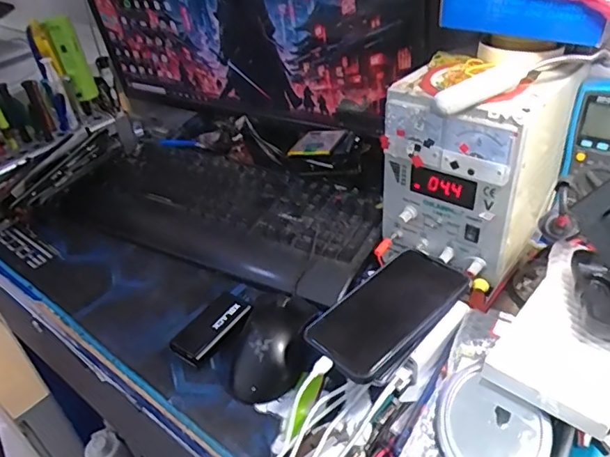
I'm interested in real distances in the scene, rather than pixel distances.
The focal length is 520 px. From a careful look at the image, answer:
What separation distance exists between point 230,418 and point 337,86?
0.43 metres

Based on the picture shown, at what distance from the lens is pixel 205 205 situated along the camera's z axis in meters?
0.71

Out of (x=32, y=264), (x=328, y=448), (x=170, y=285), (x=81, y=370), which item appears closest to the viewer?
(x=328, y=448)

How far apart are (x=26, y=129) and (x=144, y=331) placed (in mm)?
436

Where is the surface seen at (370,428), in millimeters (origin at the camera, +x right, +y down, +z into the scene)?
(57, 174, 457)

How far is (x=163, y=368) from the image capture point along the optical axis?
537mm

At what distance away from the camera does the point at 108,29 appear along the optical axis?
0.87 m

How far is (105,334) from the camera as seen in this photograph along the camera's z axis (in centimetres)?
58.0

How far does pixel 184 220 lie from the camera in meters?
0.72

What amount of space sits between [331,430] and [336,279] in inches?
6.87

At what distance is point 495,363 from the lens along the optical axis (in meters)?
0.42

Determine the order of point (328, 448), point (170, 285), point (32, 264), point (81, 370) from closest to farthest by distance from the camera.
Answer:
1. point (328, 448)
2. point (170, 285)
3. point (32, 264)
4. point (81, 370)

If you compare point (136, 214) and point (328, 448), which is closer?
point (328, 448)

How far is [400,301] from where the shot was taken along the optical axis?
51.4 cm

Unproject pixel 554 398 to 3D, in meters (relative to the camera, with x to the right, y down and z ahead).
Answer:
(0.188, 0.128, 0.396)

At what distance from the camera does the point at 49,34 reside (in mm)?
804

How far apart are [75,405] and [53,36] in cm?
78.4

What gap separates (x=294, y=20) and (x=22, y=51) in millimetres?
721

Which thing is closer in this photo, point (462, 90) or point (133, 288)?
point (462, 90)

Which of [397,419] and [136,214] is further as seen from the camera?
[136,214]

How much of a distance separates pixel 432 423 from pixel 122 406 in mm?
900

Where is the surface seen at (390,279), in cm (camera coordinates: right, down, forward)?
(8.6, 5.1, 52.4)

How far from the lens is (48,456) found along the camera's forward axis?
1.25 metres
